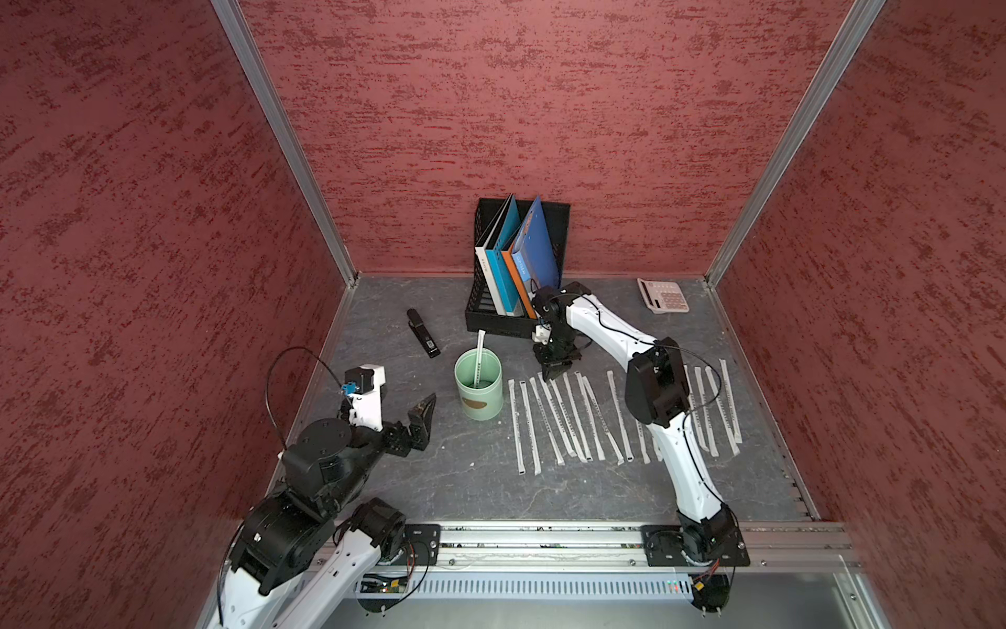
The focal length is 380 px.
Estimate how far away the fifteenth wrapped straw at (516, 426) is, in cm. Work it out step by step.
Physical size ≈ 23.7 cm
Edge pixels: (510, 378), (523, 475)
Size in pixels = √((523 - 510)² + (475 - 378)²) = 98 px
Distance from the camera = focal length × physical size / size in pixels = 380 × 23.7 / 98 = 91.9 cm
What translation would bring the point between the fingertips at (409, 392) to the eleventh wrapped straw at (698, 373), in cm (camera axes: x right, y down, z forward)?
66.5, 2.6, 36.2
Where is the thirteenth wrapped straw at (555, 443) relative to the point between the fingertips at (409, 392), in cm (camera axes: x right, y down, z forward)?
27.4, 16.9, 24.3
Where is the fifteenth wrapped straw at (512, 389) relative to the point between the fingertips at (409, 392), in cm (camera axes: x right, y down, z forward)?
17.3, 6.2, 32.8
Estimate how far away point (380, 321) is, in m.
1.11
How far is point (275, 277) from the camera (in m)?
0.88
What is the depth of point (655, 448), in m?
0.88
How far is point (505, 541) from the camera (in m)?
0.77
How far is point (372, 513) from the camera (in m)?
0.67
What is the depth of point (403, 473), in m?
0.85
